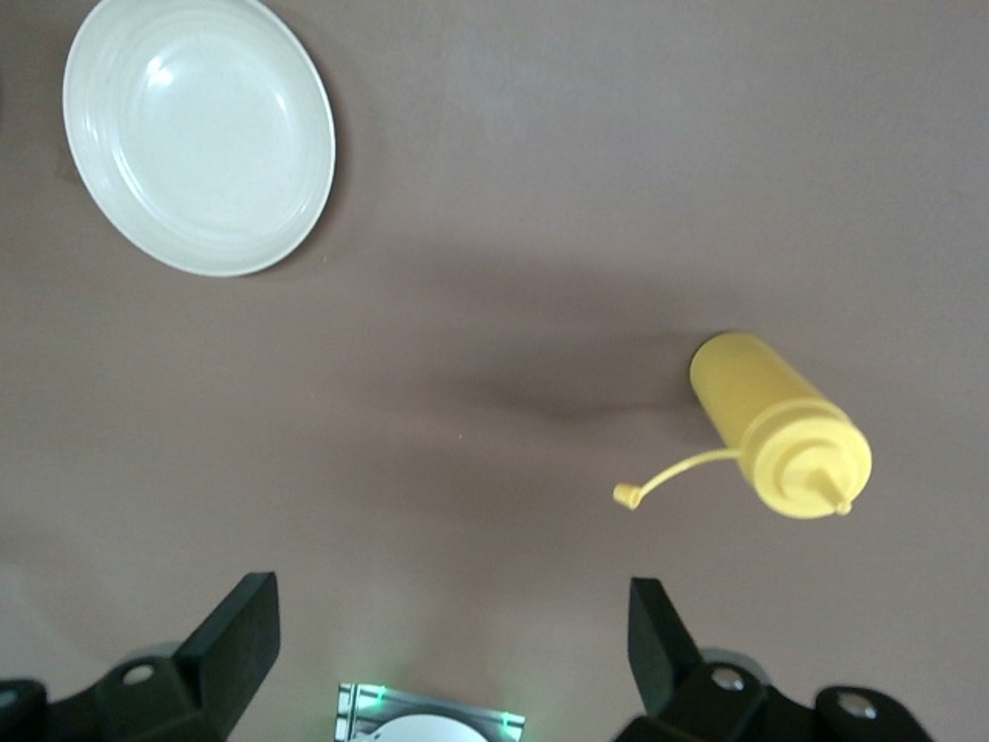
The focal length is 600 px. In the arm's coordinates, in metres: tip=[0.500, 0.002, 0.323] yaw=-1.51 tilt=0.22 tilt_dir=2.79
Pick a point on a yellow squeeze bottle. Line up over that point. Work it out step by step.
Yellow squeeze bottle: pixel (805, 456)
Spot straight below the gripper: (516, 319)
Error right in the image ≈ 0.160 m
Error up in the image ≈ -0.033 m
Image right, in the arm's axes = (cos(yaw), sin(yaw)) = (cos(-1.51), sin(-1.51)) = (0.061, -0.998)
Image up, in the arm's axes = (-sin(yaw), cos(yaw)) = (0.998, 0.061)
Move = error right × image right + error up × image up = 0.160 × (0.061, -0.998) + (-0.033) × (0.998, 0.061) = (-0.023, -0.162) m
Target = tip + move = (0.500, 0.002) + (-0.023, -0.162) = (0.477, -0.160) m
Distance to move = √((-0.023)² + (-0.162)²) = 0.164 m
Lined up already (within 0.02 m)? 0.164 ≥ 0.02, so no
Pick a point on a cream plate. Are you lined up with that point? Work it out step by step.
Cream plate: pixel (197, 107)
Spot straight below the gripper: (516, 319)
Error right in the image ≈ -0.235 m
Error up in the image ≈ 0.161 m
Image right, in the arm's axes = (cos(yaw), sin(yaw)) = (cos(-1.51), sin(-1.51)) = (0.061, -0.998)
Image up, in the arm's axes = (-sin(yaw), cos(yaw)) = (0.998, 0.061)
Move = error right × image right + error up × image up = -0.235 × (0.061, -0.998) + 0.161 × (0.998, 0.061) = (0.146, 0.244) m
Target = tip + move = (0.500, 0.002) + (0.146, 0.244) = (0.646, 0.246) m
Distance to move = √(0.146² + 0.244²) = 0.284 m
Lined up (within 0.02 m)? 0.284 ≥ 0.02, so no
